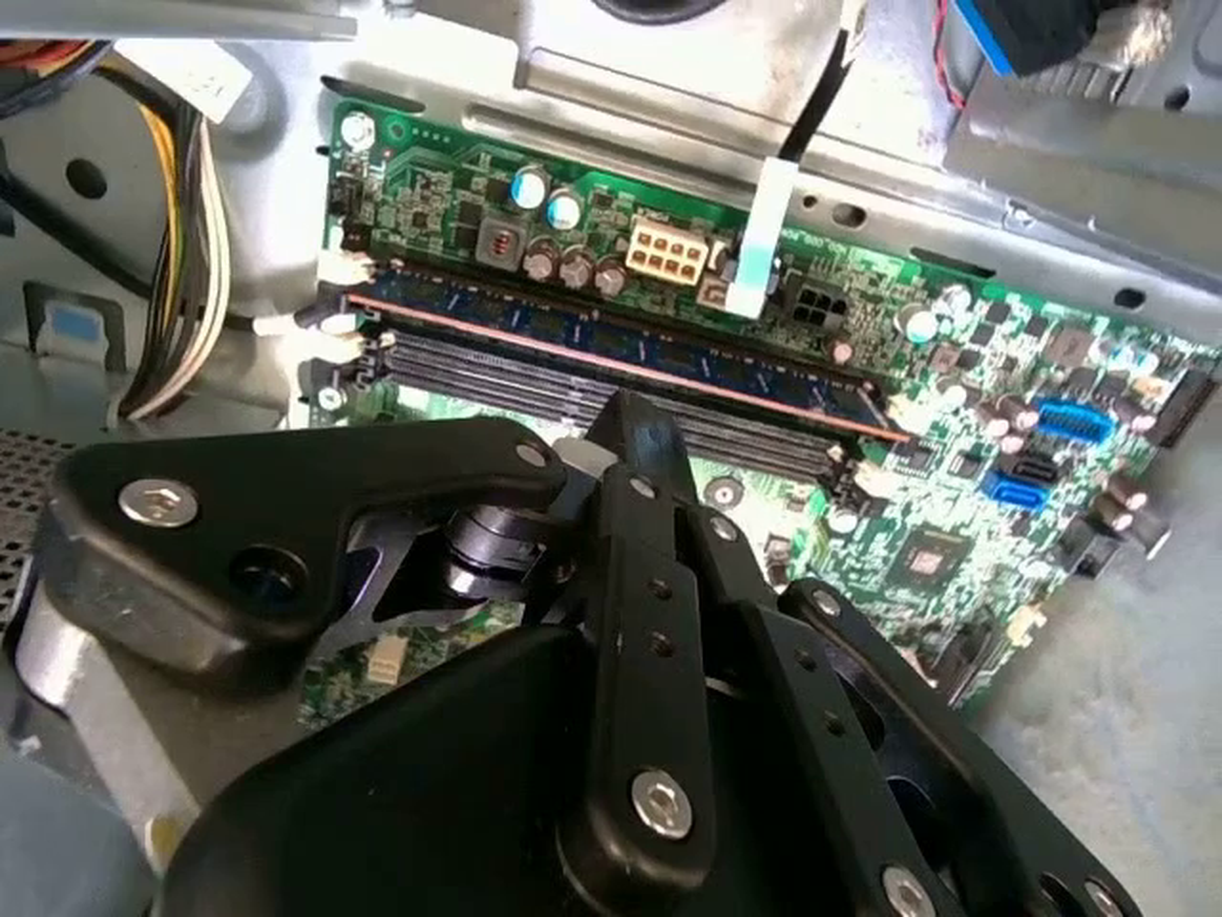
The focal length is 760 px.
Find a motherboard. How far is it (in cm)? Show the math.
Position in the image: (927, 438)
Endpoints: (348, 285), (1157, 549)
Size in the image = √((1157 − 348)² + (549 − 285)²) = 851 px
Real size ≈ 23.5 cm
Distance from the camera = focal length × real size / size in the image = 760 × 23.5 / 851 = 21.0 cm
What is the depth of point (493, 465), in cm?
10.7
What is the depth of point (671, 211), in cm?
18.9
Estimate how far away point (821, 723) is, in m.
0.08
